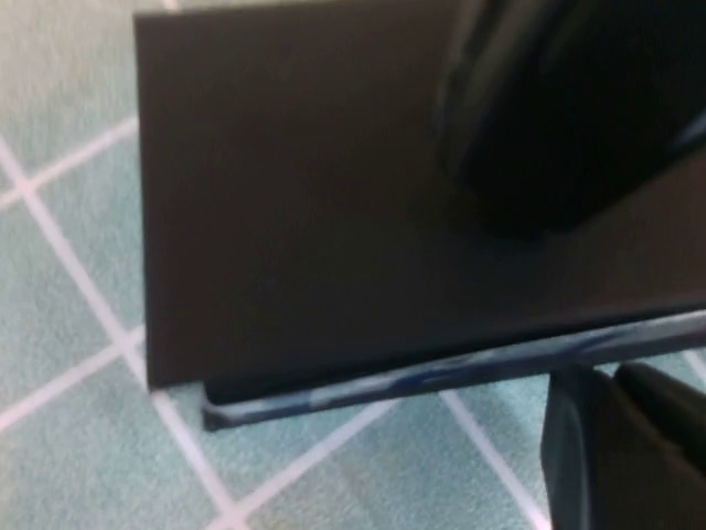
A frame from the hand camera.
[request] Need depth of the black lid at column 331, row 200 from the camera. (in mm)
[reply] 121 mm
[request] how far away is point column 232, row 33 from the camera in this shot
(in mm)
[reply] 131 mm
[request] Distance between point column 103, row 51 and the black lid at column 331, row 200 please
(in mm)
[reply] 83 mm
